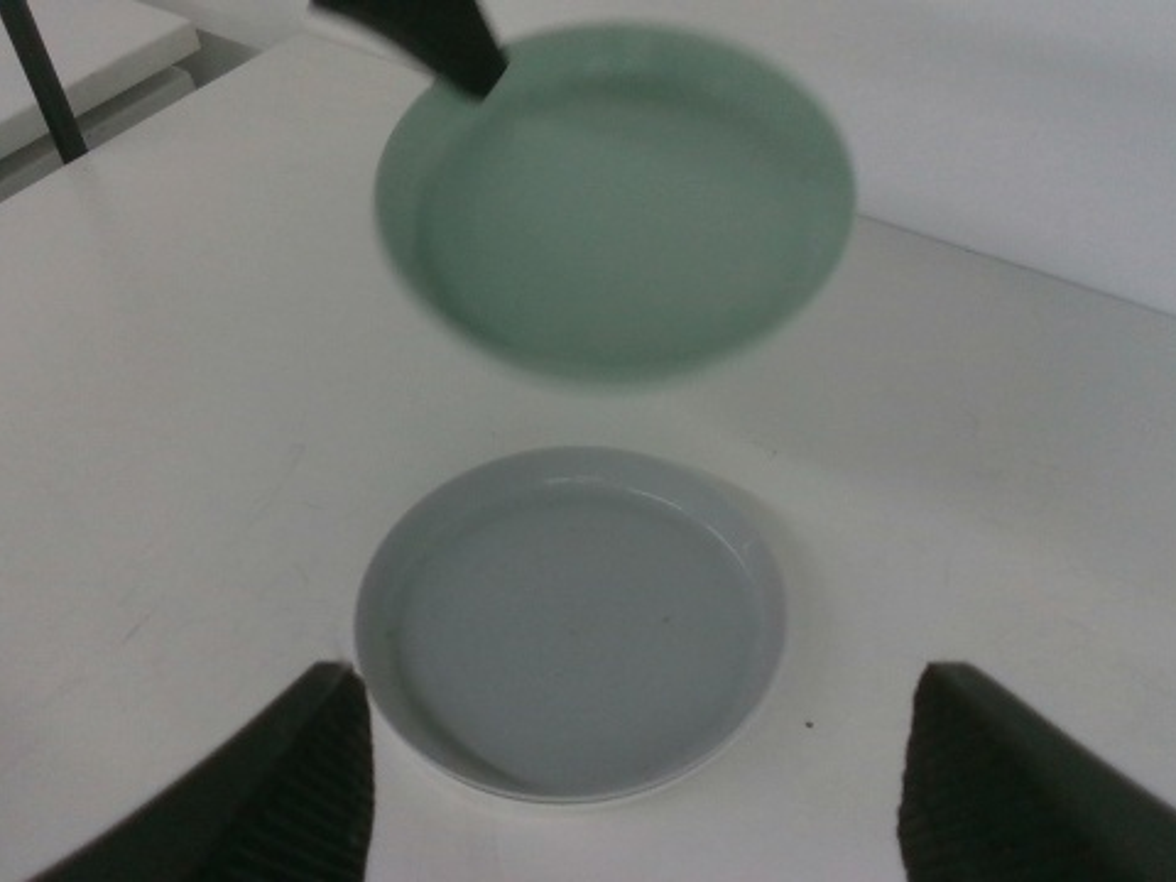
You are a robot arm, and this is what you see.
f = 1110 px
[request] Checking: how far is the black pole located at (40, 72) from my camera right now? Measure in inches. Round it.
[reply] About 29 in
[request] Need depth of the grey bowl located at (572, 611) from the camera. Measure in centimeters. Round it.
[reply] About 49 cm
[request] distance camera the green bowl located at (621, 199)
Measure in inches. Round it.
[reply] About 17 in
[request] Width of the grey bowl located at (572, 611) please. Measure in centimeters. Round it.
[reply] About 19 cm
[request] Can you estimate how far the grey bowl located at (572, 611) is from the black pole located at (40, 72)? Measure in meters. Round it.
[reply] About 0.53 m
